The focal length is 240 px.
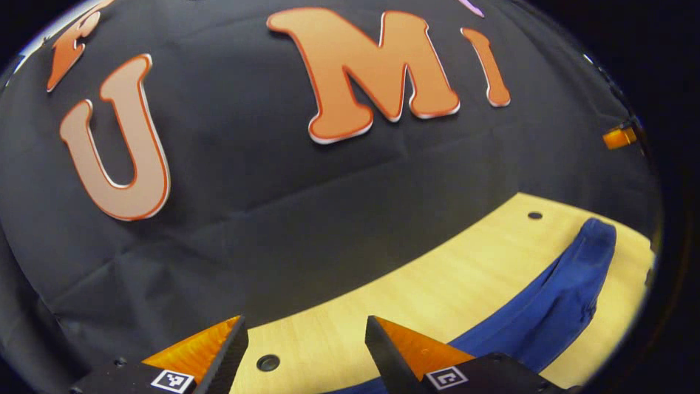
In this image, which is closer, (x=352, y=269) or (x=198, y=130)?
(x=198, y=130)

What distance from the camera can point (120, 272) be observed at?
0.282 metres

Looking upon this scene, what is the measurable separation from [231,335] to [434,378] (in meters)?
0.109

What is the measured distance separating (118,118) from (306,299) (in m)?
0.580

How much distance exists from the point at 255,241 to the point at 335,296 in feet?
0.882

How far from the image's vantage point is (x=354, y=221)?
473mm

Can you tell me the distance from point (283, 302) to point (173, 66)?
59.3cm

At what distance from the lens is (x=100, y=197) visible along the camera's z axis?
0.248m

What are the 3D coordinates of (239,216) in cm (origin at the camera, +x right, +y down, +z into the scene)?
(-19.2, 3.6, 37.8)

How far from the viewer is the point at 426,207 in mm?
536

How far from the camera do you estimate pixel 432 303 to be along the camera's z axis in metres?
0.453

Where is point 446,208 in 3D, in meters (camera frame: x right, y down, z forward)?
(0.247, 0.028, 0.566)

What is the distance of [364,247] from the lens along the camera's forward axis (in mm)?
511

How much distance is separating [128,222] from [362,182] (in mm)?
457

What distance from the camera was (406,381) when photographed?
0.070 m

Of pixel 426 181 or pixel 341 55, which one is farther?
pixel 426 181

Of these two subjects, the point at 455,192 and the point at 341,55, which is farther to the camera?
the point at 455,192

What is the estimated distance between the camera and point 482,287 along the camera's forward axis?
1.465 feet

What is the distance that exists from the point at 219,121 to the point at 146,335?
1.860ft

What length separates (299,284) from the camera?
1.564 feet

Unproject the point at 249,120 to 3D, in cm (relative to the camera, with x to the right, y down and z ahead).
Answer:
(-15.3, -14.3, 33.6)
